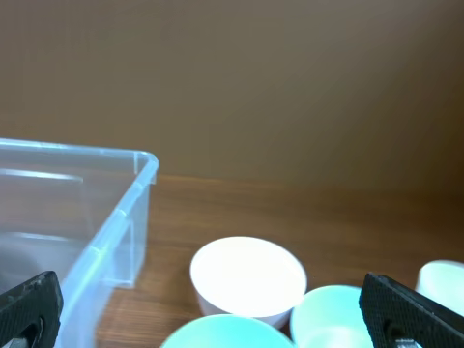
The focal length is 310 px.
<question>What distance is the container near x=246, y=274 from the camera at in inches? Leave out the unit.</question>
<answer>15.0</answer>
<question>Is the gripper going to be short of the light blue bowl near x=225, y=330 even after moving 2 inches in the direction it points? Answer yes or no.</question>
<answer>Yes.</answer>
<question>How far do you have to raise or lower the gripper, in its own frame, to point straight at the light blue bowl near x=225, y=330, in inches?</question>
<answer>down 6.6</answer>
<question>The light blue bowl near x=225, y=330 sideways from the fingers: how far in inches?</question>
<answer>right 0.2</answer>
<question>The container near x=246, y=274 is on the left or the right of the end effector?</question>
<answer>right</answer>
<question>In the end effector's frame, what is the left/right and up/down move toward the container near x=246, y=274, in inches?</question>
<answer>right 1.3, down 7.8</answer>
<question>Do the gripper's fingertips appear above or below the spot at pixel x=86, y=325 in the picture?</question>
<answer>Above.</answer>
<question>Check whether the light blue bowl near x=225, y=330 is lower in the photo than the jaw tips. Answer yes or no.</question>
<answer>Yes.</answer>
